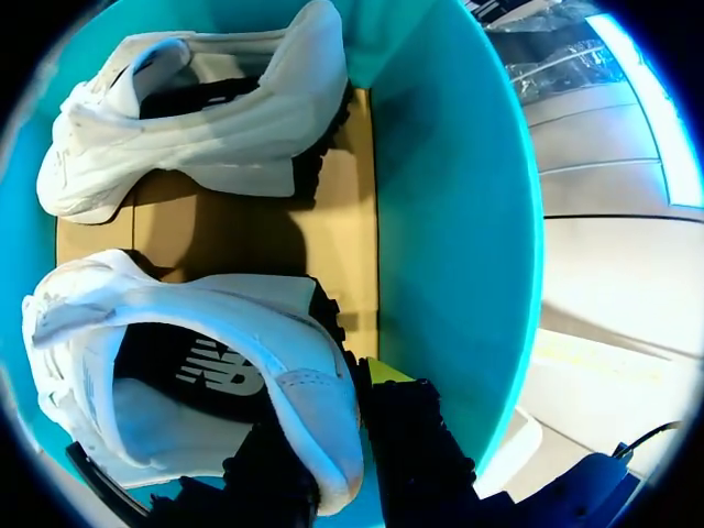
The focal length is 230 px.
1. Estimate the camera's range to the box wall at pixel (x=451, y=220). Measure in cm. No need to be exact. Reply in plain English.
The distance between the lens and the box wall at pixel (x=451, y=220) is 11 cm.
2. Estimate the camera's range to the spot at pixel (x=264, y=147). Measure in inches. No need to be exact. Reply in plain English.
The estimated depth of the spot at pixel (x=264, y=147) from the camera is 4 in.
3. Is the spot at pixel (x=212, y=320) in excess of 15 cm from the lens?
No.
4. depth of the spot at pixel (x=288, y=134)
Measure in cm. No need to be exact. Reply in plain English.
The spot at pixel (x=288, y=134) has a depth from the camera of 10 cm.
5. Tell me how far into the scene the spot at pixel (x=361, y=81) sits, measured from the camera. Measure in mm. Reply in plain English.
Measured from the camera, the spot at pixel (x=361, y=81) is 163 mm away.
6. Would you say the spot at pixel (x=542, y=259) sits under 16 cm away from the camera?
Yes.
